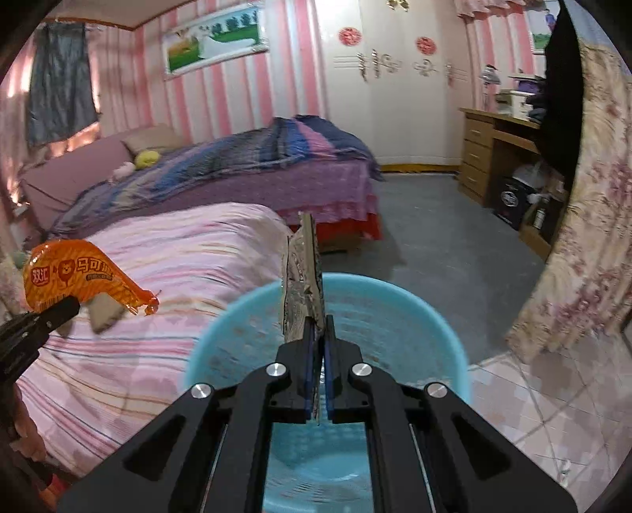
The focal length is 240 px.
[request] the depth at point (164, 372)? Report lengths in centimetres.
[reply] 18.9 centimetres.
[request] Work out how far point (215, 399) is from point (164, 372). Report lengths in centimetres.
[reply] 18.8 centimetres.
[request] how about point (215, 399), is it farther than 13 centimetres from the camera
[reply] Nope.
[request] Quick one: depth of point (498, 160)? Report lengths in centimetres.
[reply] 126.8 centimetres.
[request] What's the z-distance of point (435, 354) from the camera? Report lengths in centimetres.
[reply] 20.6 centimetres.
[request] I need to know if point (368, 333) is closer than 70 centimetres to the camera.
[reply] Yep.
